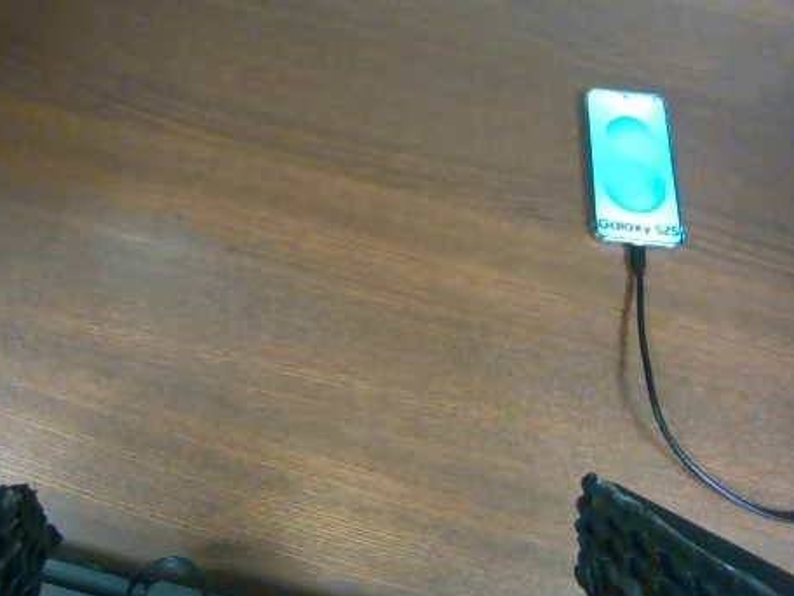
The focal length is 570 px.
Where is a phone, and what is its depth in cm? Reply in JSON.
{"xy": [636, 206], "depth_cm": 45.3}
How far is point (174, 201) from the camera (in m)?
0.442
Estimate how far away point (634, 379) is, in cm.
41.2
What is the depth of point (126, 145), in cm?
45.7
